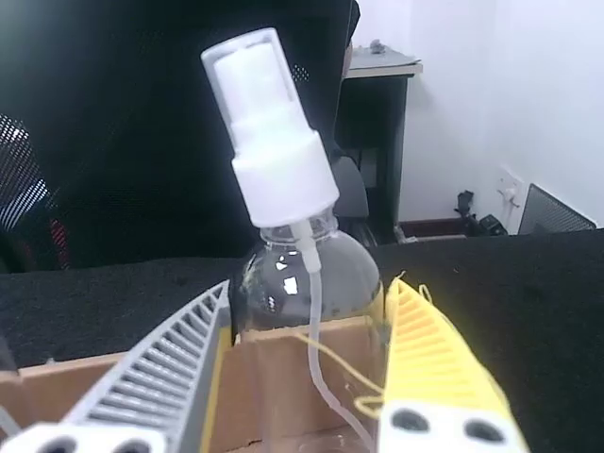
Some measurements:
Check whether the distance from the camera to the capped bottle at pixel (302, 269) is below 40 millimeters.
No.
What's the distance to the surface at (271, 294) from the camera position? In millimeters, please. Leave out the unit.
109
Estimate how far the surface at (313, 380) lies from the surface at (277, 132) in the physical scene. In millimeters, please. Leave out the unit.
65
